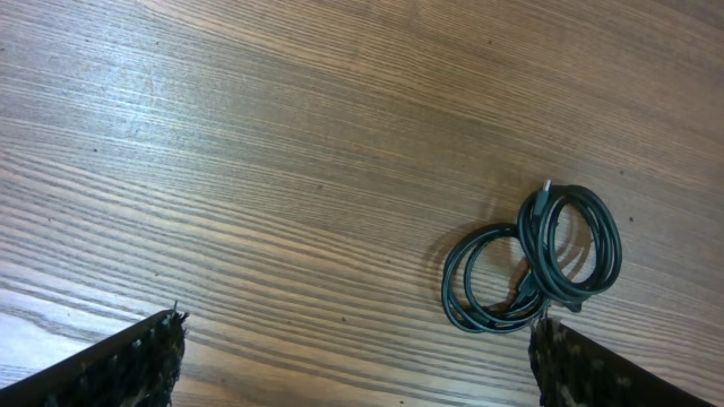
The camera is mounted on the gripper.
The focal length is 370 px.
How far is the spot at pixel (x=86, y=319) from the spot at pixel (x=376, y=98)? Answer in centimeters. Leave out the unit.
27.6
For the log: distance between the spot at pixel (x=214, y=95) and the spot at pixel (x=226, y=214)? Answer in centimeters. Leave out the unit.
9.0
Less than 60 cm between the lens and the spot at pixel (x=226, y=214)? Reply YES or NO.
YES
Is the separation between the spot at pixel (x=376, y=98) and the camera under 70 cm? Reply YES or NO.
YES
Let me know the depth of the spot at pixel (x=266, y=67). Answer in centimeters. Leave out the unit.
28.1
